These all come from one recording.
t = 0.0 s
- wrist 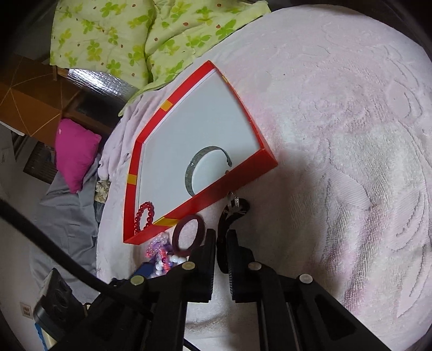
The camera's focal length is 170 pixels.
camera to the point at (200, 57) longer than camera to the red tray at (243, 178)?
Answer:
Yep
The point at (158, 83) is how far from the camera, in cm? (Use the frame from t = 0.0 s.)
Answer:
~53.5 cm
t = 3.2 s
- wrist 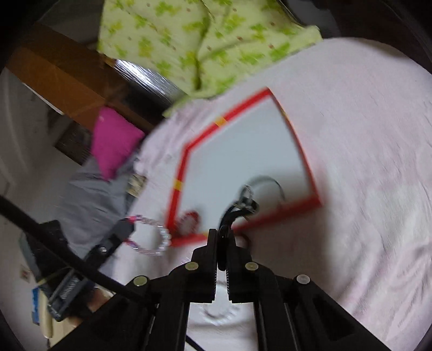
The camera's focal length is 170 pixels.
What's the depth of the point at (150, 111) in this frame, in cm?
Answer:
~96.1 cm
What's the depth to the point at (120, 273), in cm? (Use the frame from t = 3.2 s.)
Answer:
~46.9 cm
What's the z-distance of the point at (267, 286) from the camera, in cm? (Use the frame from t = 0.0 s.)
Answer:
~6.3 cm
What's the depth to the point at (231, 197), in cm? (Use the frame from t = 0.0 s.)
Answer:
~15.6 cm
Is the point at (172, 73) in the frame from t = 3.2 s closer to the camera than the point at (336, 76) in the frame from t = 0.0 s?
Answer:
Nope
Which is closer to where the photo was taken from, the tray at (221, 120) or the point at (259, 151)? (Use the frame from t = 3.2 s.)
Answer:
The point at (259, 151)
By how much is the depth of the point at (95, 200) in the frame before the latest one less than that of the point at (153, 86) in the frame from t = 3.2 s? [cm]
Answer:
24.7 cm
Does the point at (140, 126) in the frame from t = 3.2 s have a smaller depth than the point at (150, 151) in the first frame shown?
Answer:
Nope
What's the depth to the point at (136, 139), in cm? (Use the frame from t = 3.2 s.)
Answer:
~78.7 cm
